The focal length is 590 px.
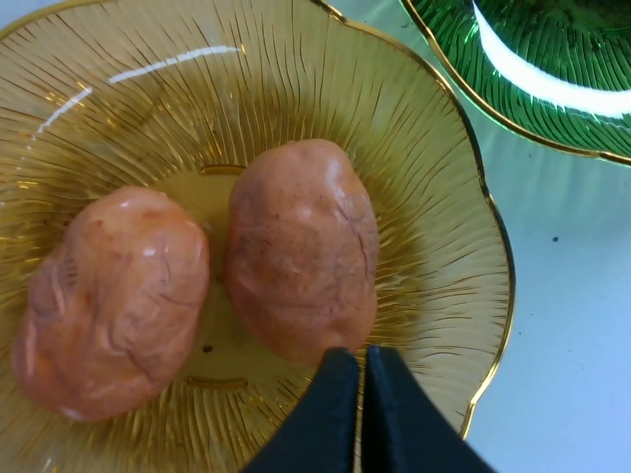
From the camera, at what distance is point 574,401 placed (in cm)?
29.7

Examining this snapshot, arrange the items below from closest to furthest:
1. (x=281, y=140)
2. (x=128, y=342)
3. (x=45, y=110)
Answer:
(x=128, y=342), (x=45, y=110), (x=281, y=140)

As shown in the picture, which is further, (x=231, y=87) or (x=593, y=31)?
(x=593, y=31)

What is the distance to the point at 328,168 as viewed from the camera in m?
0.230

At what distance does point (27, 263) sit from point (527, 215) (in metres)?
0.234

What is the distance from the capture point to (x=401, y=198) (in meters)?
0.274

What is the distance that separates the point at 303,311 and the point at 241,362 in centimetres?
7.0

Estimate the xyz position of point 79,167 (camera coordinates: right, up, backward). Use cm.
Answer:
(-10.1, 3.0, -26.3)

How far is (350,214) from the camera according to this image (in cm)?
22.8

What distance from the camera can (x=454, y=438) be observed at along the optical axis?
0.082 meters

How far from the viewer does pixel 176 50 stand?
250 millimetres

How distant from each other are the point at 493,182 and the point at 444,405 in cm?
11.3

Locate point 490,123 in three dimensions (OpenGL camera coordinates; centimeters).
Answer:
(8.7, 5.7, -29.4)

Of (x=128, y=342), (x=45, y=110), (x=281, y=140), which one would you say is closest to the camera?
(x=128, y=342)

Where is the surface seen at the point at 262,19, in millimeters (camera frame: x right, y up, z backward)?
(-22, 89, -248)

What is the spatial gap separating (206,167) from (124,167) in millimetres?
35

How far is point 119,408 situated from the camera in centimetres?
22.7

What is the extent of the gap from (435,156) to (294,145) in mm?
68

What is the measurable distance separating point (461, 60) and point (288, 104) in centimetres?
8.3

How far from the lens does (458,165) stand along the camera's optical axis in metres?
0.258

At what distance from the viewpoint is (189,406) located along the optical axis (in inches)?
10.91

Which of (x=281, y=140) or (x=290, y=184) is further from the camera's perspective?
(x=281, y=140)
